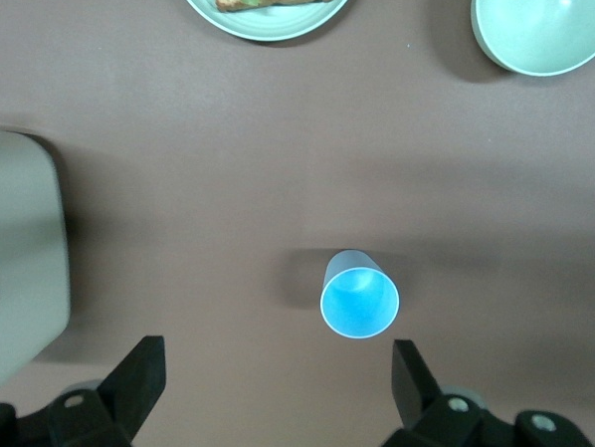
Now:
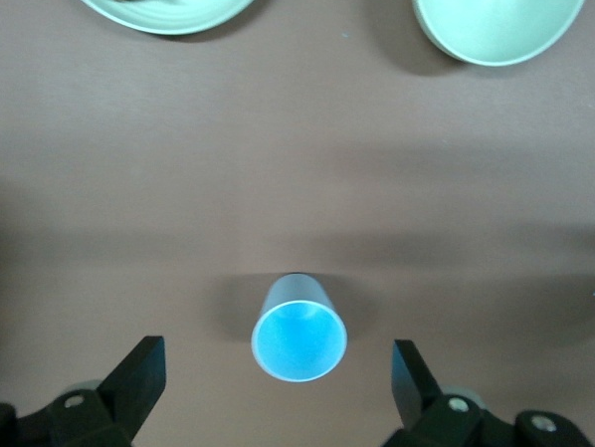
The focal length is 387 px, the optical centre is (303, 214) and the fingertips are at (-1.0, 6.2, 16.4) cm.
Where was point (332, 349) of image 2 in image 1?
[385, 312]
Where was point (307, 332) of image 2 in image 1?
[363, 297]
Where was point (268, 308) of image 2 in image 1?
[329, 276]
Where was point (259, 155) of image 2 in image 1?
[327, 146]
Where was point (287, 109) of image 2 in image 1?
[354, 106]
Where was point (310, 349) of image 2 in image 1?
[367, 312]
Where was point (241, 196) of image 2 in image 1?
[309, 181]
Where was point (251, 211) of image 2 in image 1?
[317, 194]
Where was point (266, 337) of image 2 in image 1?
[328, 300]
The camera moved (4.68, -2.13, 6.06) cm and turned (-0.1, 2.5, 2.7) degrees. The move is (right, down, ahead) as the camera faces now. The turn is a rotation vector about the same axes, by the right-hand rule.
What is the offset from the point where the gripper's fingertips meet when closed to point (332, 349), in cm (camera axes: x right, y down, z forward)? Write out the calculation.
In image 1: (385, 312)
Lens distortion: small
Without the rotation = (385, 312) rotated by (0.1, -2.5, -2.7) degrees = (372, 307)
Disparity in y = 307 - 349 = -42 px
Pixels from centre = 307 - 214 = 93 px
Depth = (focal length * move down - pixels from centre * move ahead) / disparity = (387 * (-2.13) - 93 * 6.06) / (-42) = (-824.31 - 563.58) / (-42) = -1387.89 / (-42) = 33.0 cm
Right of the camera = (x - centre x) * depth / focal length = (332 - 303) * 33.0 / 387 = 2.5 cm
Down from the camera = (y - centre y) * depth / focal length = (349 - 214) * 33.0 / 387 = 11.5 cm
From the fingertips = (right, down, depth) - fingertips = (2.5, 11.5, 33.0) - (-1.0, 6.2, 16.4) = (3.5, 5.3, 16.6) cm
Between the fingers? no
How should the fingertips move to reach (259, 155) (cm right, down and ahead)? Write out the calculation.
In image 1: (327, 146)
Lens distortion: small
Without the rotation = (327, 146) rotated by (0.1, -2.5, -2.7) degrees = (307, 145)
Disparity in x = 307 - 259 = 48 px
Pixels from centre = 307 - 303 = 4 px
Depth = (focal length * move right - pixels from centre * move ahead) / disparity = (387 * 4.68 - 4 * 6.06) / 48 = (1811.16 - 24.24) / 48 = 1786.92 / 48 = 37.2 cm
Right of the camera = (x - centre x) * depth / focal length = (259 - 303) * 37.2 / 387 = -4.2 cm
Down from the camera = (y - centre y) * depth / focal length = (155 - 214) * 37.2 / 387 = -5.7 cm
From the fingertips = (right, down, depth) - fingertips = (-4.2, -5.7, 37.2) - (-1.0, 6.2, 16.4) = (-3.2, -11.9, 20.8) cm
Between the fingers? no
